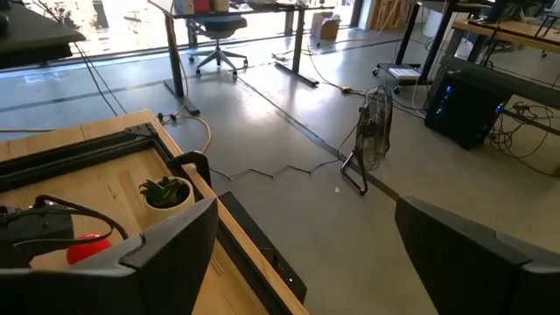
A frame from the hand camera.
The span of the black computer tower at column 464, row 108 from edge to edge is 20.6 inches.
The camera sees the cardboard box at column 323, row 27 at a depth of 180.8 inches.
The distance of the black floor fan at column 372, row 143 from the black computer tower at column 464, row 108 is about 44.2 inches.
